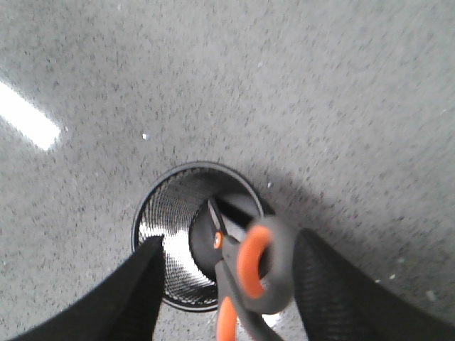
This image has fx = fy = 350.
* **fingertips to the scissors along approach axis (mm):** 18
* **the scissors vertical offset from gripper line, gripper frame (mm; positive means up):** -32
* **lateral move to align with the scissors (mm; count right as positive):** 7
